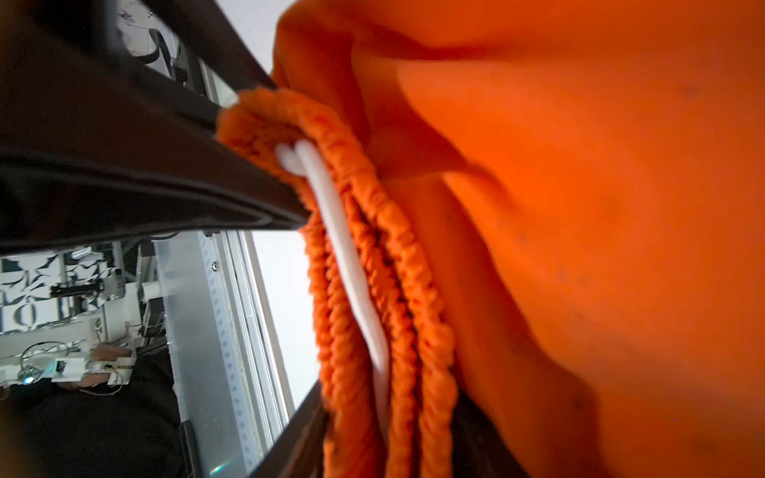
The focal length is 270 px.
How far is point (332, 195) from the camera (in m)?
0.074
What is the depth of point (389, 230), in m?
0.072
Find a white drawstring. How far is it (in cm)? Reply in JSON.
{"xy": [301, 161], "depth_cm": 7.5}
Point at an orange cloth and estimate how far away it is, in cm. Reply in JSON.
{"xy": [556, 128], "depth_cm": 5.9}
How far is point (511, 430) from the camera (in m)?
0.071
